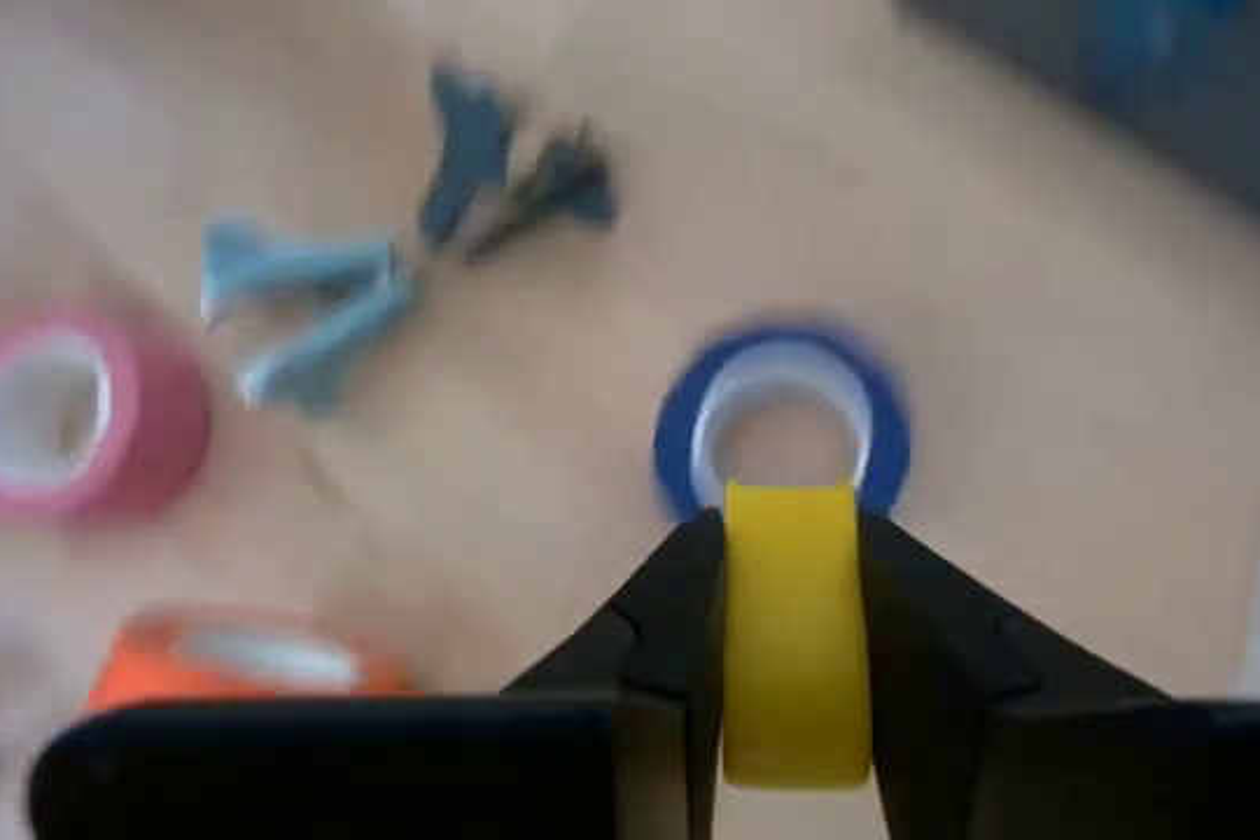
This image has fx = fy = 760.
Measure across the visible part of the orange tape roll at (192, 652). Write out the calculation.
Physical size ≈ 6.1 cm
Opposite edges: (108, 660), (364, 646)
Apparent size = sqrt((364 - 108)^2 + (660 - 646)^2) = 256 px
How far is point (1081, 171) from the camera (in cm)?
20.8
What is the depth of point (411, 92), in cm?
24.2
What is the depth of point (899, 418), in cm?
17.6
